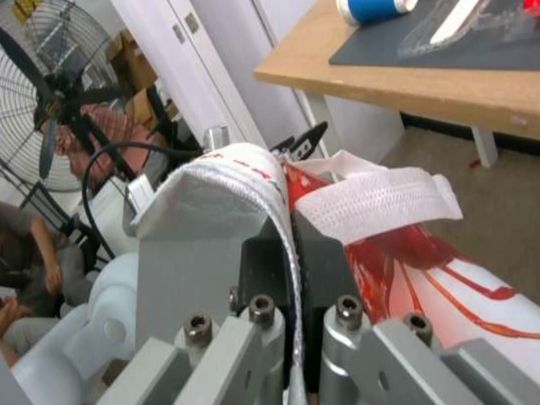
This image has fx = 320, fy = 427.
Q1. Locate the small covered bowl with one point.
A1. not in the image

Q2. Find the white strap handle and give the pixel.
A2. (378, 201)

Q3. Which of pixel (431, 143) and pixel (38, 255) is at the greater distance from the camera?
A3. pixel (38, 255)

